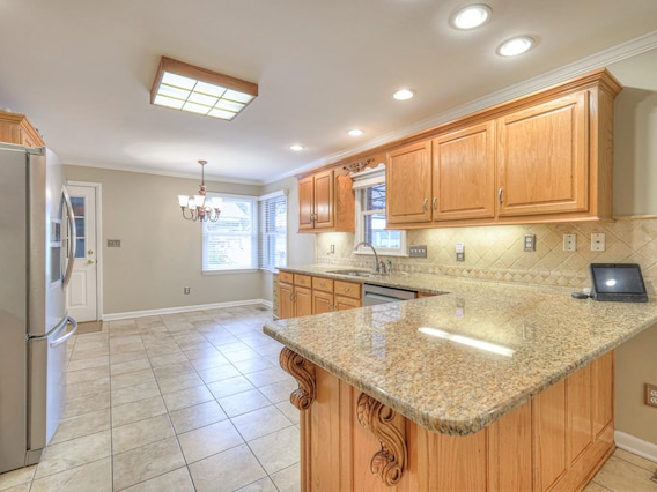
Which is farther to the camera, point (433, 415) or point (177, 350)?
point (177, 350)

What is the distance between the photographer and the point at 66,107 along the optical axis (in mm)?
2963

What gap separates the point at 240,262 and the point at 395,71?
15.9 ft

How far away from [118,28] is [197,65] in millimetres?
461

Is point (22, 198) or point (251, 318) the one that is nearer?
point (22, 198)

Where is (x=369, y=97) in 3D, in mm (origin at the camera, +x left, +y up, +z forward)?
(-335, 1203, 2694)

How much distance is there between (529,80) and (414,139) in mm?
914

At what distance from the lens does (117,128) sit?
350 centimetres

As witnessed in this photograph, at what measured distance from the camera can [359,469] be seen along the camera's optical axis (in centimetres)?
108

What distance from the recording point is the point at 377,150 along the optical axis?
3.35m

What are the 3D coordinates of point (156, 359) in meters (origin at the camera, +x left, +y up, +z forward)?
(1.80, -1.20, 3.56)

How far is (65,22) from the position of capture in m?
1.82

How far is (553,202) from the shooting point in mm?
2001

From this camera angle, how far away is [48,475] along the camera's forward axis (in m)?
1.84

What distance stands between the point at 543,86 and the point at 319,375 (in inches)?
97.5

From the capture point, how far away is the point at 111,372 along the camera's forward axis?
323 centimetres

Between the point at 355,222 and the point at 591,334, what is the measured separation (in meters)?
3.01

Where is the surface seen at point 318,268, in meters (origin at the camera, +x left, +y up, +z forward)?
(0.12, -0.28, 4.21)

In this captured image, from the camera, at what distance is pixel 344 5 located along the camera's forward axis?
1654 mm

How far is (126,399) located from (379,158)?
3.05 metres

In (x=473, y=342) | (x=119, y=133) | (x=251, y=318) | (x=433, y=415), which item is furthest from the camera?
(x=251, y=318)

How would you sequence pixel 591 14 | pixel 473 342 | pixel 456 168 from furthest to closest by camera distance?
pixel 456 168 > pixel 591 14 > pixel 473 342
